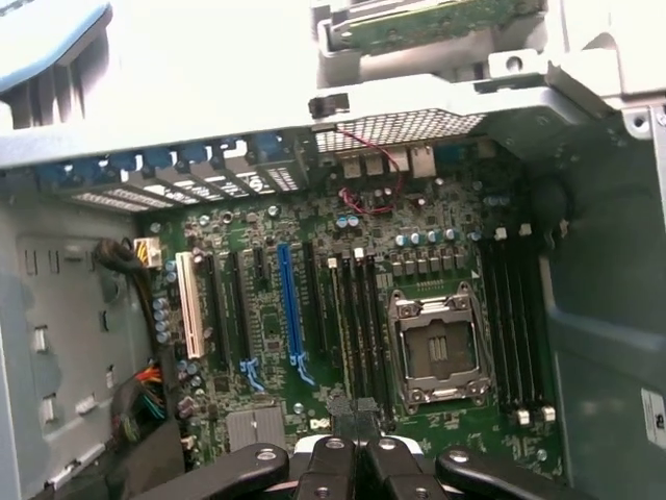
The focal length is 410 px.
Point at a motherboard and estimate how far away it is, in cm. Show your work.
Pixel: (302, 301)
Endpoints: (174, 348), (542, 305)
Apparent size = √((542 − 174)² + (348 − 305)²) = 371 px
True size ≈ 31.0 cm
Depth = focal length × true size / apparent size = 410 × 31.0 / 371 = 34.3 cm
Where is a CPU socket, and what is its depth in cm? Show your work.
Pixel: (438, 339)
Endpoints: (432, 298), (447, 400)
Apparent size = √((447 − 432)² + (400 − 298)²) = 103 px
True size ≈ 8.4 cm
Depth = focal length × true size / apparent size = 410 × 8.4 / 103 = 33.4 cm
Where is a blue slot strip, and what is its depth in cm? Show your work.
Pixel: (297, 354)
Endpoints: (278, 245), (304, 380)
Apparent size = √((304 − 278)² + (380 − 245)²) = 137 px
True size ≈ 11.1 cm
Depth = focal length × true size / apparent size = 410 × 11.1 / 137 = 33.2 cm
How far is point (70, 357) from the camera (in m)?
0.247
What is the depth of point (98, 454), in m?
0.254
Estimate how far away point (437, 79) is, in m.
0.194
